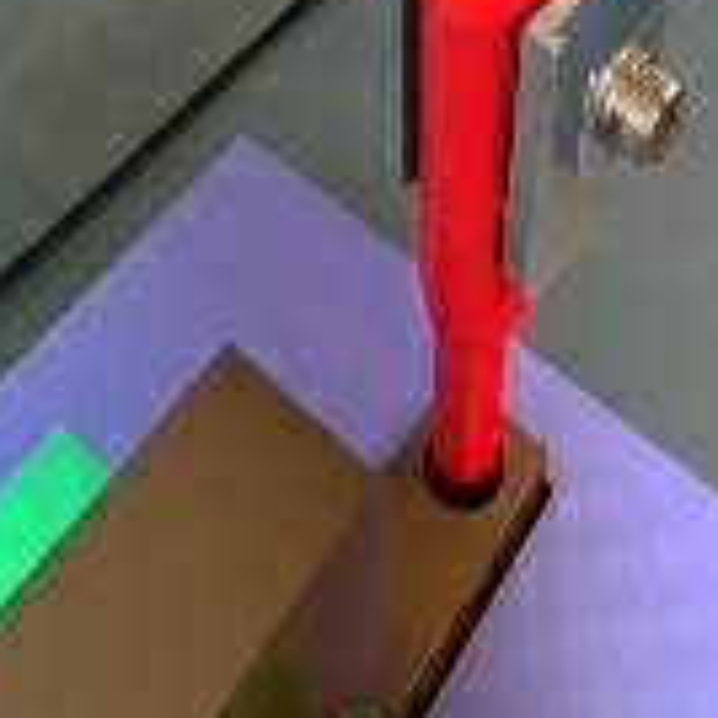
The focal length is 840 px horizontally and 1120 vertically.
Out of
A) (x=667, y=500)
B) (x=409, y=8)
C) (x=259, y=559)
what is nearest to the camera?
(x=259, y=559)

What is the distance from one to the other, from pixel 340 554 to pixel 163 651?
0.024 m

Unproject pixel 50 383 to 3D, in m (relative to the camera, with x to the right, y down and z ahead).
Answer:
(-0.081, 0.005, 0.231)

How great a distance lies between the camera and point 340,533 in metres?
0.112

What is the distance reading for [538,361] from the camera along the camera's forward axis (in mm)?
223

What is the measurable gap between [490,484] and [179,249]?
0.366ft

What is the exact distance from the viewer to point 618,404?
0.917 feet

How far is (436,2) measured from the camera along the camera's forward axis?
12.4 cm

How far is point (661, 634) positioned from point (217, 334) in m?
0.129

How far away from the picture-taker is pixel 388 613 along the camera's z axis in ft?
0.455

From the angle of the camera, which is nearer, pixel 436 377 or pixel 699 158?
pixel 436 377

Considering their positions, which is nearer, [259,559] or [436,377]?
[259,559]

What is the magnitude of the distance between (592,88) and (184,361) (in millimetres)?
146

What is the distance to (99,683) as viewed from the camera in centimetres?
10.4

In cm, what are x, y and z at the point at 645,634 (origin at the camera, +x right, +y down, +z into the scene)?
(6.5, 4.7, 18.6)

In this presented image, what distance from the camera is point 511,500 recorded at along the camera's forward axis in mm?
192

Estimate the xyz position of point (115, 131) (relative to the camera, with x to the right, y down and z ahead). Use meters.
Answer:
(-0.095, -0.067, 0.339)

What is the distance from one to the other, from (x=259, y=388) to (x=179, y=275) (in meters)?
0.129

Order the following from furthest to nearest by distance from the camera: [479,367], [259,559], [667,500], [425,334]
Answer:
[425,334] → [667,500] → [479,367] → [259,559]

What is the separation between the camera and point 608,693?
7.09 inches

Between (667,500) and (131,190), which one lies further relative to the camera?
(131,190)

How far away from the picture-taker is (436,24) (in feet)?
0.407

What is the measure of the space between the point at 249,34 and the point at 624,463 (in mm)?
235
